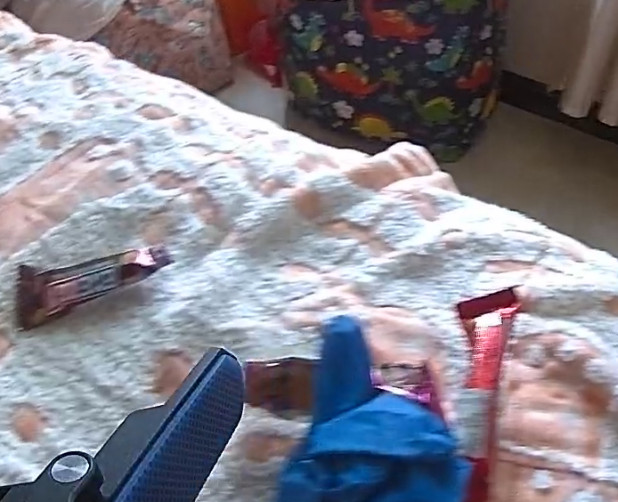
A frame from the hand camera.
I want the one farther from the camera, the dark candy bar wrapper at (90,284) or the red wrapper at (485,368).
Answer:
The dark candy bar wrapper.
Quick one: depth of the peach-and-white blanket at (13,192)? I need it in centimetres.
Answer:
29.6 cm.
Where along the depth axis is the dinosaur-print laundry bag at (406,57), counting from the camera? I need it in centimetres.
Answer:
102.2 cm.
